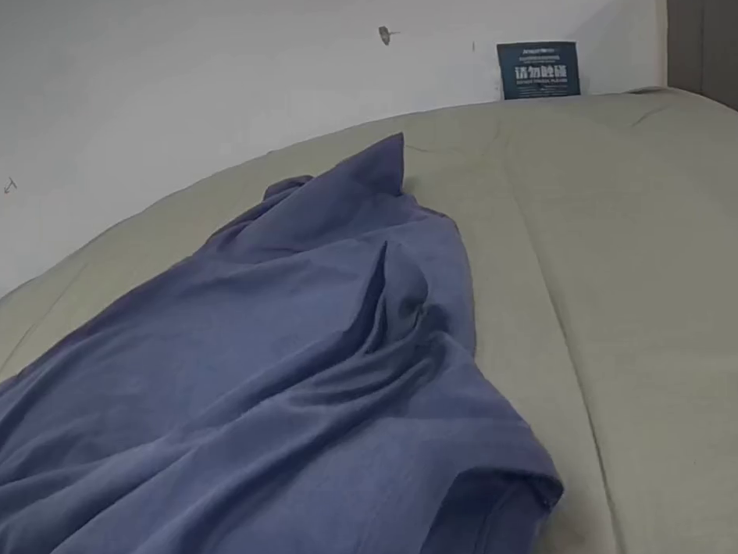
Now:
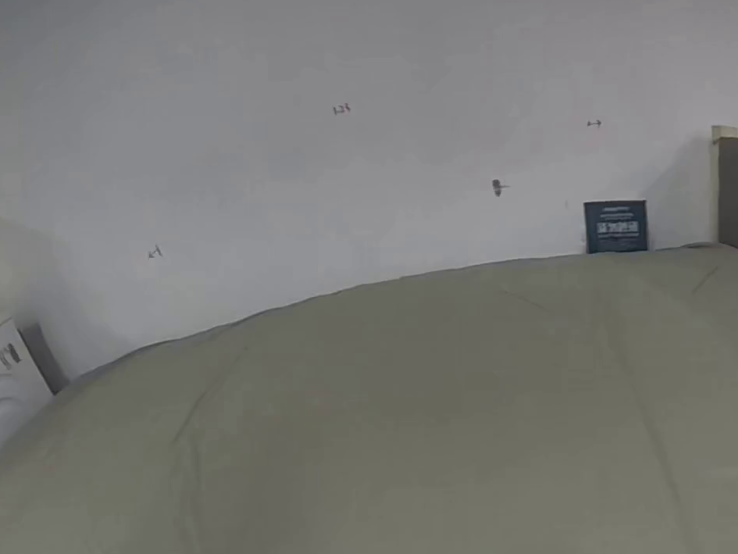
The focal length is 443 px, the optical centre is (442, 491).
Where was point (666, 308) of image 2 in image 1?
[592, 137]
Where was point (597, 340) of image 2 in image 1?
[481, 174]
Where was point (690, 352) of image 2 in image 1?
[624, 182]
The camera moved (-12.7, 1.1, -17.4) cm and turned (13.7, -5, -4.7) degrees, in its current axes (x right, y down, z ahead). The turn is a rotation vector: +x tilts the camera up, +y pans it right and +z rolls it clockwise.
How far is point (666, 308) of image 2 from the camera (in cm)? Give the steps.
Match in image 1: (592, 137)
Lens distortion: too large to triangulate
Depth ≈ 61.9 cm
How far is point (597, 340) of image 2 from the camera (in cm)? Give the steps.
Match in image 1: (481, 174)
Lens distortion: too large to triangulate
Depth ≈ 57.1 cm
